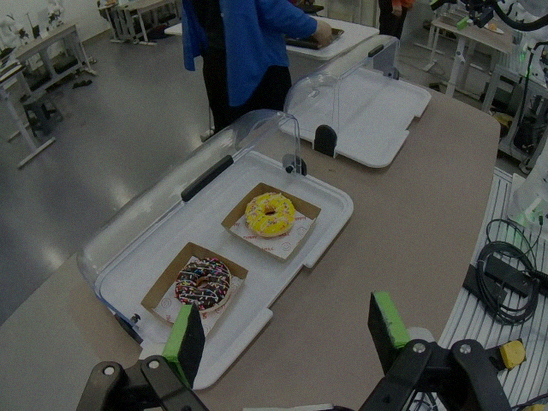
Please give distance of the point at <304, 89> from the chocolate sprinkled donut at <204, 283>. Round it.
about 47 cm

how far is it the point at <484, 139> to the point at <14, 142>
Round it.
about 391 cm

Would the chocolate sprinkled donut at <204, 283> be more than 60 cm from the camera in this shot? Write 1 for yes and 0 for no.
0

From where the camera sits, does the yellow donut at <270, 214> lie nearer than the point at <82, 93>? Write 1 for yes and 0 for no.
1

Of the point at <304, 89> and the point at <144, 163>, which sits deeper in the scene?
the point at <144, 163>

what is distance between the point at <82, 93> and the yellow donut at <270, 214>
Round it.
about 349 cm

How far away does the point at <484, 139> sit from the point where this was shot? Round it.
about 75 cm

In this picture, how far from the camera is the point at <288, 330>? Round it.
about 47 cm

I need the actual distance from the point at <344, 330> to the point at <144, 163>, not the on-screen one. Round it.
about 193 cm

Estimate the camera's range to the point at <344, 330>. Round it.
about 46 cm

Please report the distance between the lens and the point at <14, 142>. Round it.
about 249 cm

